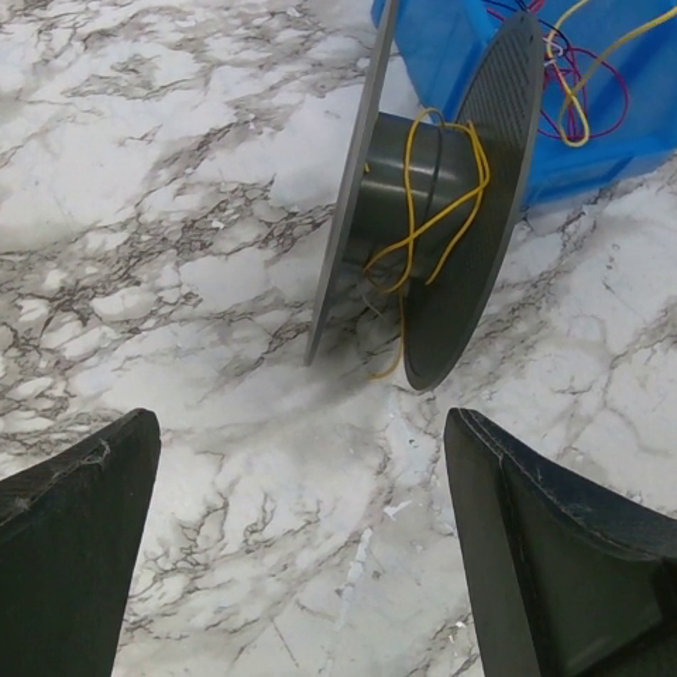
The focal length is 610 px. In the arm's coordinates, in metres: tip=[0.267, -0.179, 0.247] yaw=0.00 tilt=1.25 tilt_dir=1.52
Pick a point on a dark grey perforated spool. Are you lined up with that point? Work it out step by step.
Dark grey perforated spool: at (501, 106)
Where the gripper would land if lowered straight down: (265, 519)
Error right in the image ~ 0.096 m
Error up in the image ~ 0.169 m
Image right, in the arm's axes = (cos(yaw), sin(yaw)) = (cos(0.00), sin(0.00)) = (1.000, 0.000)
Image up, in the arm's axes = (-sin(yaw), cos(yaw)) = (0.000, 1.000)
Move = error right * image right + error up * image up = 0.096 * (1.000, 0.000) + 0.169 * (0.000, 1.000) = (0.096, 0.169) m
Target = tip + move = (0.267, -0.179) + (0.096, 0.169) = (0.363, -0.010) m
Length of the move = sqrt(0.096**2 + 0.169**2) = 0.194 m
Lined up (within 0.02 m)? 0.194 >= 0.02, so no
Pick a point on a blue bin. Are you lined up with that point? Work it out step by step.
Blue bin: at (446, 28)
Where the gripper would land if lowered straight down: (265, 519)
Error right in the image ~ 0.107 m
Error up in the image ~ 0.309 m
Image right, in the arm's axes = (cos(yaw), sin(yaw)) = (cos(0.00), sin(0.00)) = (1.000, 0.000)
Image up, in the arm's axes = (-sin(yaw), cos(yaw)) = (0.000, 1.000)
Move = error right * image right + error up * image up = 0.107 * (1.000, 0.000) + 0.309 * (0.000, 1.000) = (0.107, 0.309) m
Target = tip + move = (0.267, -0.179) + (0.107, 0.309) = (0.374, 0.130) m
Length of the move = sqrt(0.107**2 + 0.309**2) = 0.327 m
Lined up (within 0.02 m)? 0.327 >= 0.02, so no
